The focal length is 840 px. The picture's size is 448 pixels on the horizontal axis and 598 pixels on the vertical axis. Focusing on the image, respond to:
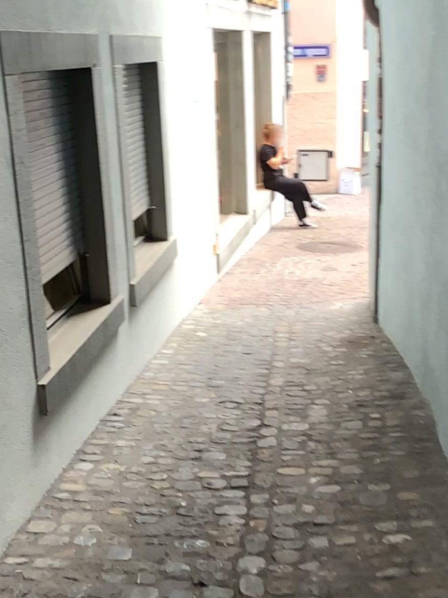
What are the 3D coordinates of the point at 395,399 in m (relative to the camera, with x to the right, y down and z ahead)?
(0.91, 0.53, 4.40)

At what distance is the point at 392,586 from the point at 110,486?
129 centimetres

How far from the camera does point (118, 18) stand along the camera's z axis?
441cm

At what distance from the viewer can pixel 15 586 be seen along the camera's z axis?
2.79m

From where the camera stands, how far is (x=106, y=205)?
4299 millimetres

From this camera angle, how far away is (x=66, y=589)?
9.10 feet

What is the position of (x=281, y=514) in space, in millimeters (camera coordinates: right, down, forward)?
(219, 824, 3226)

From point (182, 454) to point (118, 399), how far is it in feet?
2.60

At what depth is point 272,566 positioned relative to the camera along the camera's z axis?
2.87 meters

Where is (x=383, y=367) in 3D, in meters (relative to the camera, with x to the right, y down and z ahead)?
(0.95, 0.41, 4.93)

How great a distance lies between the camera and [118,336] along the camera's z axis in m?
4.48

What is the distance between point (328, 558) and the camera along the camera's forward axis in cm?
290

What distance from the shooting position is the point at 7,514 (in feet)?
9.89

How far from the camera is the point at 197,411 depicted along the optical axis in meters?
4.34
